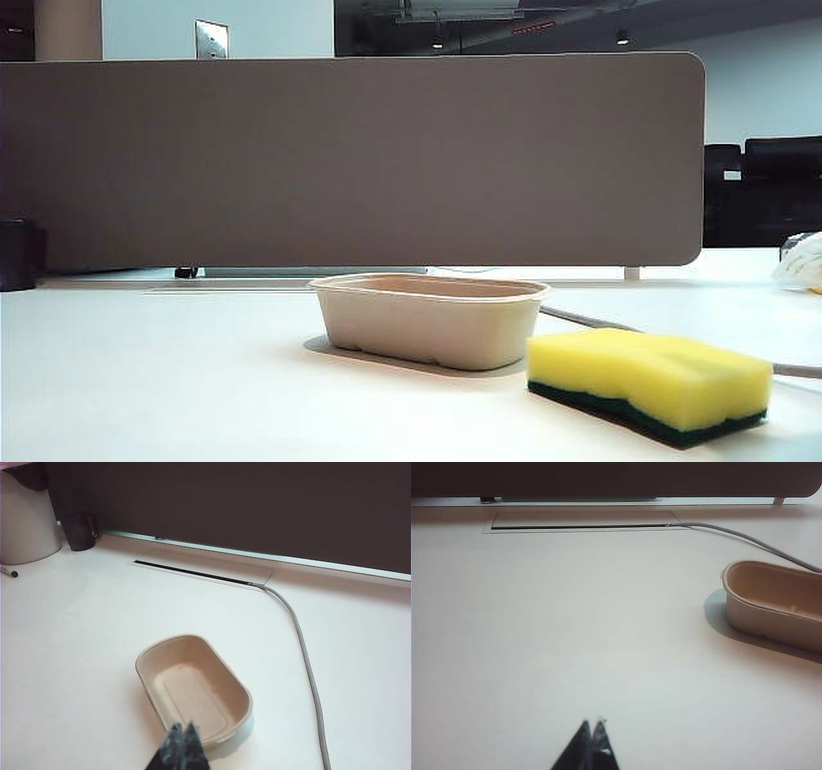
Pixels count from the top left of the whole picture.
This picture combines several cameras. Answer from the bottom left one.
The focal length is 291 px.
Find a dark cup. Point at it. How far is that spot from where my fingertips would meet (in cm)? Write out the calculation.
Where the fingertips would meet: at (181, 728), depth ≈ 9.6 cm
Dark cup: at (79, 530), depth ≈ 85.6 cm
Ahead = object depth - fingertip depth = 85.6 - 9.6 = 76.0 cm
Right of the fingertips ≈ -37.0 cm
Down from the fingertips ≈ -28.5 cm
Total distance = √(ahead² + right² + down²) = √(76.0² + (-37.0)² + (-28.5)²) = 89.2 cm
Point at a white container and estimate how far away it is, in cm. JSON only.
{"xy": [25, 523], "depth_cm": 79.2}
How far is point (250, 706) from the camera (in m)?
0.344
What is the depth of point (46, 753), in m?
0.371
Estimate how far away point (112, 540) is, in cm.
93.5
